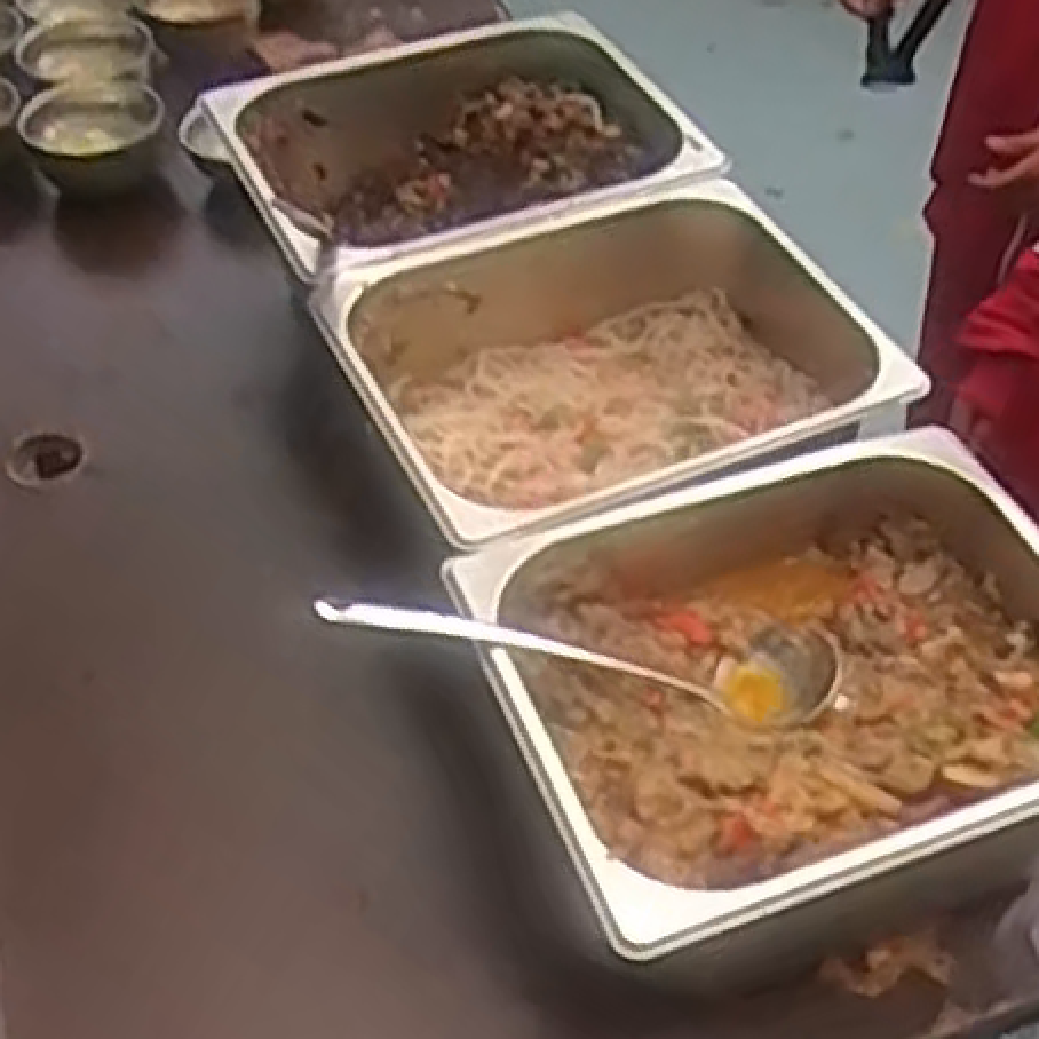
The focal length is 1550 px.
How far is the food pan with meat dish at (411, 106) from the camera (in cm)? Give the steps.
Endpoints: (180, 124), (727, 164)
Physical size ≈ 42.7 cm
Apparent size = √((727 − 180)² + (164 − 124)²) = 548 px
Distance from the camera = focal length × physical size ÷ apparent size = 1550 × 42.7 ÷ 548 = 120.8 cm
